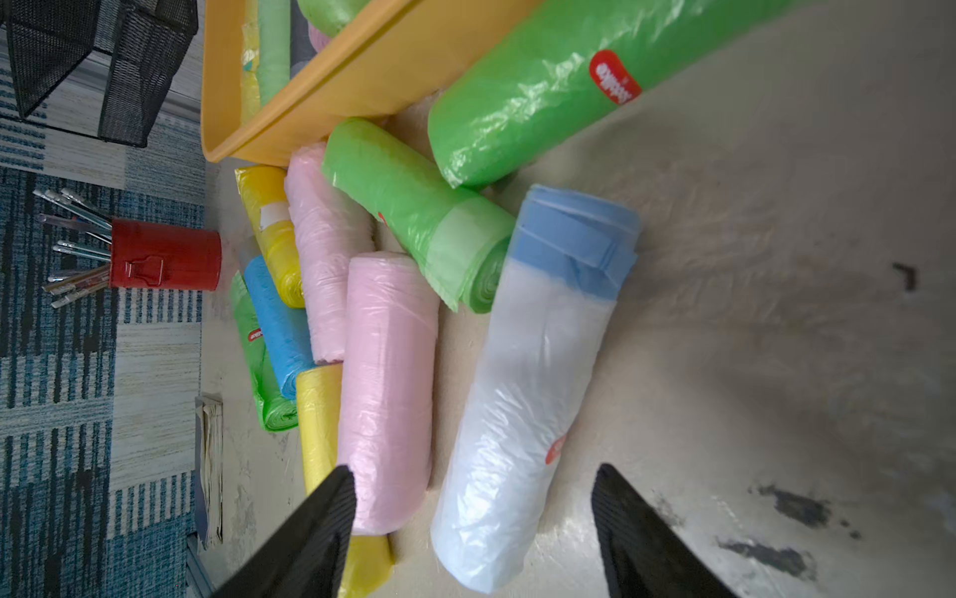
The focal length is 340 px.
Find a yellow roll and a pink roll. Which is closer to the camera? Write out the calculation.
Yellow roll: at (370, 561), depth ≈ 21.2 cm
Pink roll: at (393, 300), depth ≈ 17.3 cm
Compare the depths: 17.3 < 21.2
Closer to the camera: pink roll
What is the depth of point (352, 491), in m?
0.094
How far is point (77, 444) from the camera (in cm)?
52.6
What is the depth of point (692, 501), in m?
0.120
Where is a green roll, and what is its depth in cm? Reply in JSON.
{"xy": [449, 227], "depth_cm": 15.0}
